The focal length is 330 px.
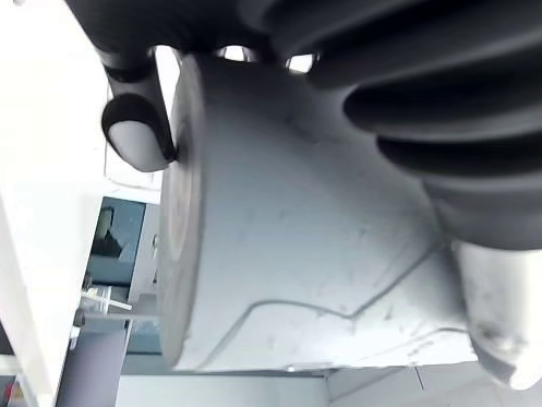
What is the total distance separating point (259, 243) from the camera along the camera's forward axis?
7.8cm

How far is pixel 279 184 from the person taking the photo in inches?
3.04

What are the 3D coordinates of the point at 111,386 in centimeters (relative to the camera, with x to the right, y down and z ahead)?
(-45.8, 52.5, 94.4)

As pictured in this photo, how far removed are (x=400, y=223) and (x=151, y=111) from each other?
0.240 feet

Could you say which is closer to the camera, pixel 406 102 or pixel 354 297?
pixel 406 102

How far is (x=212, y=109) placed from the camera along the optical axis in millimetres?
76

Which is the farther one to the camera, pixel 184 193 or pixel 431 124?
pixel 184 193

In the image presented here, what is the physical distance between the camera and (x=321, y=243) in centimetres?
8.1

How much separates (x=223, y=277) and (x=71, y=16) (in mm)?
422

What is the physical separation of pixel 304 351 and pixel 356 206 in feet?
0.130

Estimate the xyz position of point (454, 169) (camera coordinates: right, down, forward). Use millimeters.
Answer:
(35, -7, 65)

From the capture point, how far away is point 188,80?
0.087 metres

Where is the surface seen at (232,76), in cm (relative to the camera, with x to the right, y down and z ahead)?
(-1.0, -3.2, 8.1)

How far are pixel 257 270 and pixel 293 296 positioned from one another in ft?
0.037

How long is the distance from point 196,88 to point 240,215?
0.109ft

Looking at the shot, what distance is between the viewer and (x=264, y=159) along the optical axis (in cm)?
7.7

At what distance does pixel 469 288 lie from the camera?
0.086 m

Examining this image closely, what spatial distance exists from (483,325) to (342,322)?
0.036 metres

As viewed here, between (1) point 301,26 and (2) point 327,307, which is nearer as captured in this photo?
(1) point 301,26

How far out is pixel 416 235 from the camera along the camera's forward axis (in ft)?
0.283

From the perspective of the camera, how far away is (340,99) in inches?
3.32
